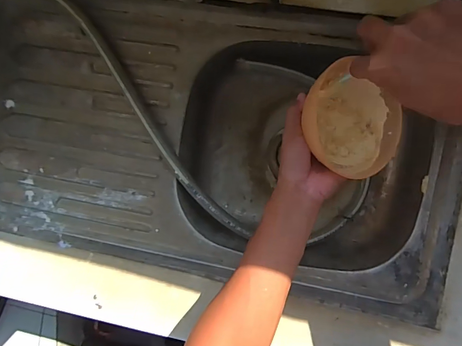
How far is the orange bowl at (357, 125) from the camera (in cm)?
41.9
